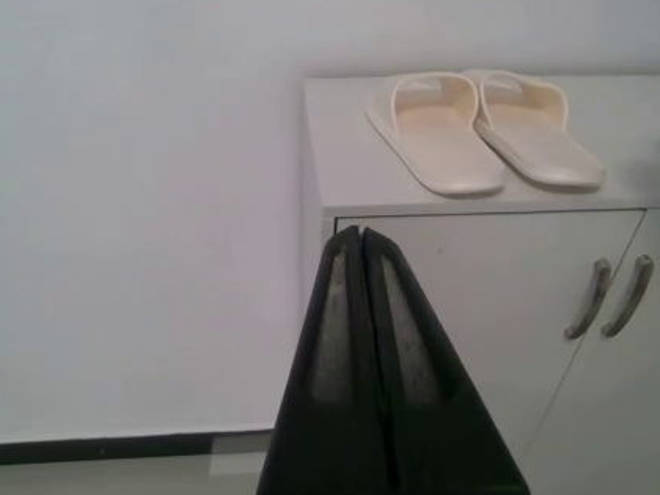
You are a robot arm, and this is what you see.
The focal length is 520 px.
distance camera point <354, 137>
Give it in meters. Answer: 0.417 m
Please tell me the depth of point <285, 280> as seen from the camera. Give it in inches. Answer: 27.5 in
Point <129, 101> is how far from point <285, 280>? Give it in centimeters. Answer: 29.5 cm
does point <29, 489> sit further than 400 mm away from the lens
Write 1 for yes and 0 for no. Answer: 1
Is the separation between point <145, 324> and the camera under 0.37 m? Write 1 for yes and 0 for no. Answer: 0
